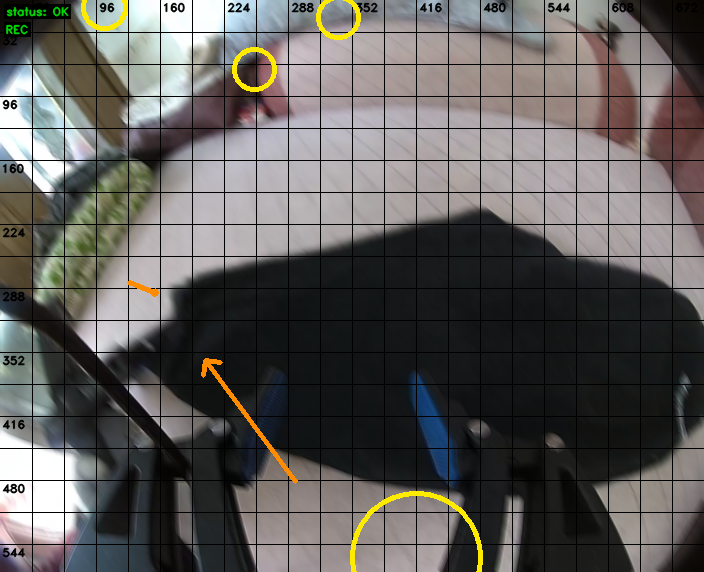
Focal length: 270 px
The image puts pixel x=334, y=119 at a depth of 42.8cm.
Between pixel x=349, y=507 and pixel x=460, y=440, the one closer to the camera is pixel x=460, y=440.
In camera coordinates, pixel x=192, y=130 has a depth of 48.5cm.
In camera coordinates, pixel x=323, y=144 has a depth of 38.0cm.
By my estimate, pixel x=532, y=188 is 25.1cm from the camera.
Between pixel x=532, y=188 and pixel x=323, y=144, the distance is 31.4cm.
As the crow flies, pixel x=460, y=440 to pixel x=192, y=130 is 75.0cm.
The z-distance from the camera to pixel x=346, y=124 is 40.3cm.
